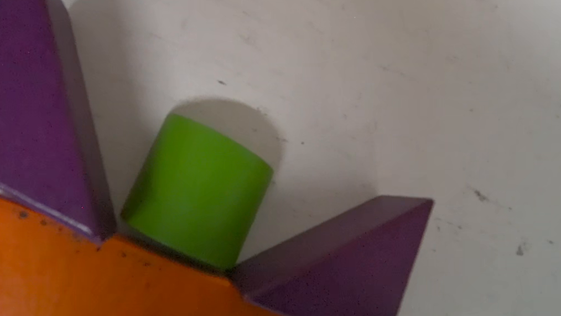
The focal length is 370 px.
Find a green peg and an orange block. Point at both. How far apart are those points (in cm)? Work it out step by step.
Green peg: at (197, 190), depth ≈ 9.6 cm
Orange block: at (123, 311), depth ≈ 9.2 cm
Difference in the image plane ≈ 3.3 cm
Depth difference = 9.6 - 9.2 = 0.4 cm
Straight-line distance = √(difference in the image plane² + depth difference²) = √(3.3² + 0.4²) = 3.3 cm
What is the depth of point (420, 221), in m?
0.103
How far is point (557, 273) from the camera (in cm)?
15.8
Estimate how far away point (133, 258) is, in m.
0.093
